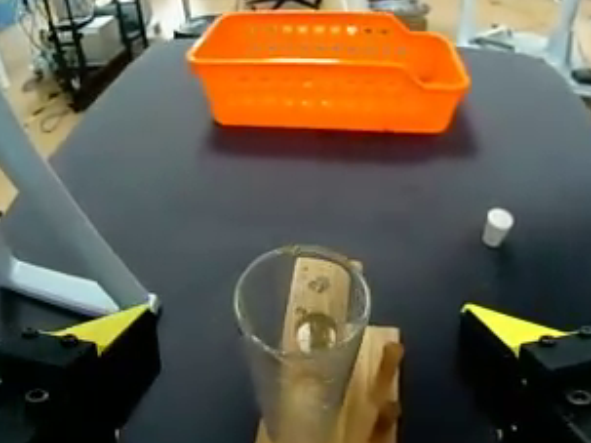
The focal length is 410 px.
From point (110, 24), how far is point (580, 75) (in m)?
2.809

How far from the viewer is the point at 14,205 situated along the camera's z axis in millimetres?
378

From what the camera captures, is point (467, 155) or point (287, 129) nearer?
point (467, 155)

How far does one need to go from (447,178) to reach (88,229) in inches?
12.45

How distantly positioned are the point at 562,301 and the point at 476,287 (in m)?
0.076

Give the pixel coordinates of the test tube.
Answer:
[301,391]

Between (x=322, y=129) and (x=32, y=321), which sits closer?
(x=32, y=321)

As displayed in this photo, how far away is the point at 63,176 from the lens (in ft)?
1.338

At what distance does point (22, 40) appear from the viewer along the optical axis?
3007 mm

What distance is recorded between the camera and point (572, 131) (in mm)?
425

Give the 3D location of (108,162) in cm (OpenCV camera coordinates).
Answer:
(-20.7, -5.9, 42.1)

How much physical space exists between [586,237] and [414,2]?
216.2 cm

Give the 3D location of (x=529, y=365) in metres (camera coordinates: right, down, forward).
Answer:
(0.046, 0.031, 0.071)

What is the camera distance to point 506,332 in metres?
0.088

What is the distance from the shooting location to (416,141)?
42.3 cm

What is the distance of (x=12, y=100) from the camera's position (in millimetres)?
2168

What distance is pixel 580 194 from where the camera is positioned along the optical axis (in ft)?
1.163

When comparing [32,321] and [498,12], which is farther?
[498,12]
